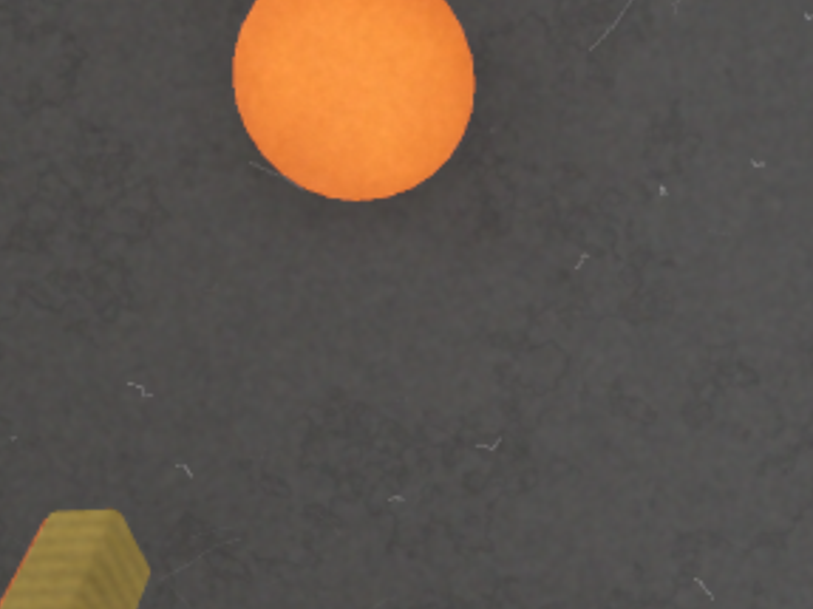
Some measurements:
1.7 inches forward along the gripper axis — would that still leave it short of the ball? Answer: yes
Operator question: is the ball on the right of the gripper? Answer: no
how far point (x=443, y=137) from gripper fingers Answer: My estimate: 3.7 inches.
